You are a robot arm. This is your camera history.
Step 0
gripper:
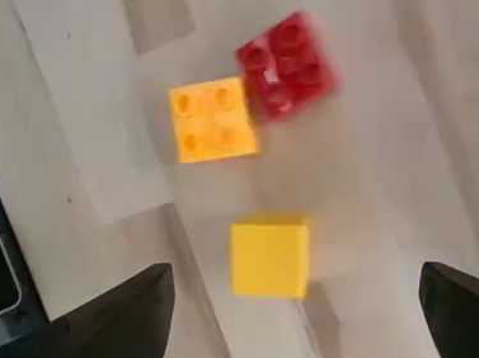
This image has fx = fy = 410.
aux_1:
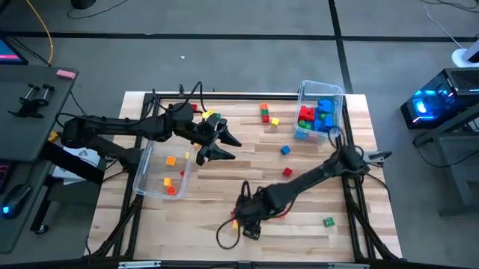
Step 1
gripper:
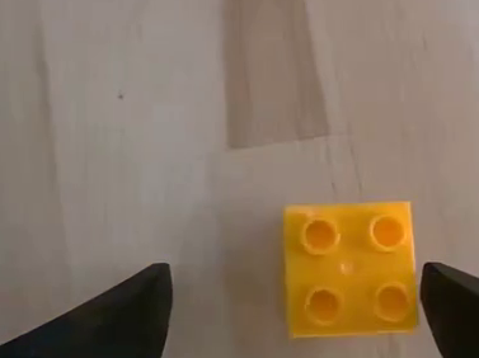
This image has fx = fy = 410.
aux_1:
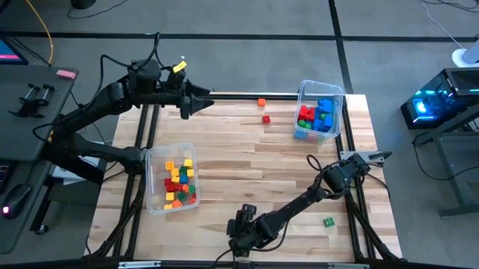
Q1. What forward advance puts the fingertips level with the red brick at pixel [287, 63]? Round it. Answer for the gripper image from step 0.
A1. 8 cm

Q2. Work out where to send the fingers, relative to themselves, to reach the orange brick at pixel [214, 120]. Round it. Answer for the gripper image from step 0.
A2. left by 3 cm, then up by 3 cm, then forward by 8 cm

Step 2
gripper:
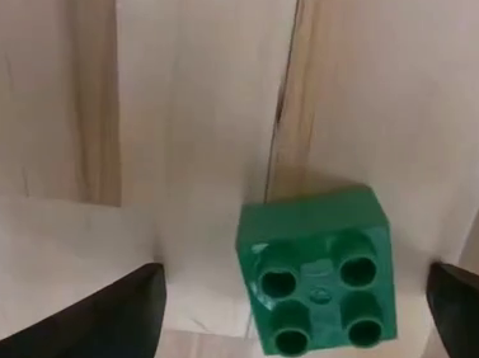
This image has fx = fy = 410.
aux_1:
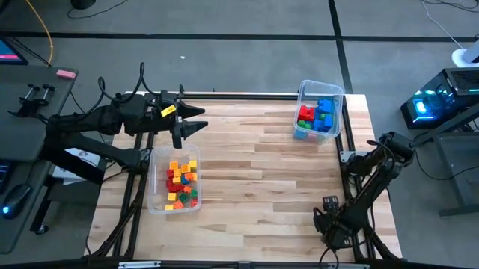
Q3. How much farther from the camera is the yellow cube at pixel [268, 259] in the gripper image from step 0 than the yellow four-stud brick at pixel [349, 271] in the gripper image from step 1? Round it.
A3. 7 cm

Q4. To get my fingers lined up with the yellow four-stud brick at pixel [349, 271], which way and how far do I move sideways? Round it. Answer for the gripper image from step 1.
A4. right by 1 cm

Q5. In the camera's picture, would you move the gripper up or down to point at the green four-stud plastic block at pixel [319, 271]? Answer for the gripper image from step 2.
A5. up

